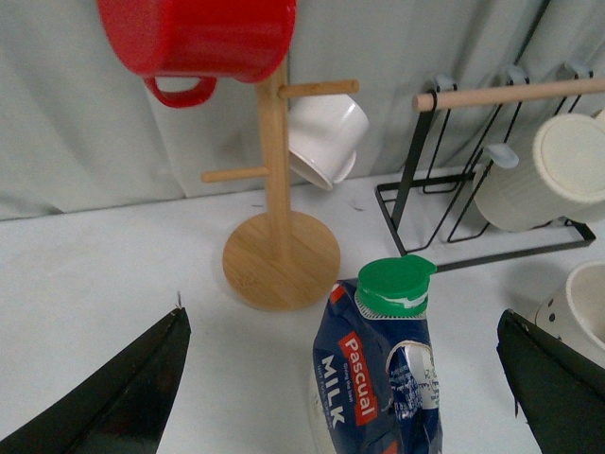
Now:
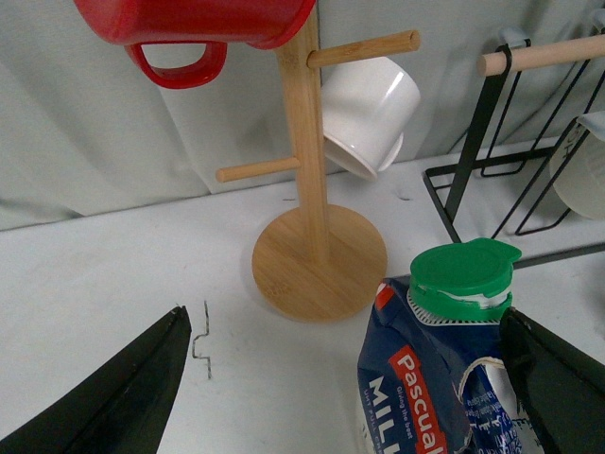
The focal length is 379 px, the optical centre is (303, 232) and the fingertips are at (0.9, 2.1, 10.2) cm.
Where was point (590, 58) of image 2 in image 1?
[500, 103]
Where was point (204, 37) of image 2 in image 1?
[207, 74]
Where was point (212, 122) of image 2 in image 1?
[194, 133]
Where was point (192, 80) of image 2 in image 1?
[188, 102]
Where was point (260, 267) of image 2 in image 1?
[229, 263]
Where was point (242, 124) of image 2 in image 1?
[220, 136]
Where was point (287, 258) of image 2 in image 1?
[254, 256]
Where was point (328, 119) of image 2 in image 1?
[293, 138]
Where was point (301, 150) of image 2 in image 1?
[269, 162]
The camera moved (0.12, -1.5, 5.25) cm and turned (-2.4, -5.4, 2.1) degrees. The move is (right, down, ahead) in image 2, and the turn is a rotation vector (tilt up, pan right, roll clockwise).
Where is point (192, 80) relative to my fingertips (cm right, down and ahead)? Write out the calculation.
In image 1: (188, 102)
Lens distortion: small
With the camera's turn undone = (188, 102) rotated by (2.4, 5.4, -2.1) degrees = (220, 91)
Shift in x = 220 − 192 = 28 px
Pixels from centre = 220 − 303 = -83 px
Depth = (focal length × move right − pixels from centre × move ahead) / shift = (379 × 0.12 − (-83) × 5.25) / 28 = (45.48 − (-435.75)) / 28 = 481.23 / 28 = 17.2 cm
Right of the camera = (x − centre x) × depth / focal length = (192 − 303) × 17.2 / 379 = -5.0 cm
Down from the camera = (y − centre y) × depth / focal length = (80 − 232) × 17.2 / 379 = -6.9 cm
Offset = (right, down, depth) − fingertips = (-5.0, -6.9, 17.2) − (0.9, 2.1, 10.2) = (-5.9, -9.0, 7.0) cm
Is that point where the fingertips would close? no
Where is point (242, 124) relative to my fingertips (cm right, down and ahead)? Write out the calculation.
In image 1: (220, 136)
Lens distortion: small
With the camera's turn undone = (220, 136) rotated by (2.4, 5.4, -2.1) degrees = (252, 123)
Shift in x = 252 − 242 = 10 px
Pixels from centre = 252 − 303 = -51 px
Depth = (focal length × move right − pixels from centre × move ahead) / shift = (379 × 0.12 − (-51) × 5.25) / 10 = (45.48 − (-267.75)) / 10 = 313.23 / 10 = 31.3 cm
Right of the camera = (x − centre x) × depth / focal length = (242 − 303) × 31.3 / 379 = -5.0 cm
Down from the camera = (y − centre y) × depth / focal length = (124 − 232) × 31.3 / 379 = -8.9 cm
Offset = (right, down, depth) − fingertips = (-5.0, -8.9, 31.3) − (0.9, 2.1, 10.2) = (-5.9, -11.0, 21.1) cm
Is that point where the fingertips would close? no
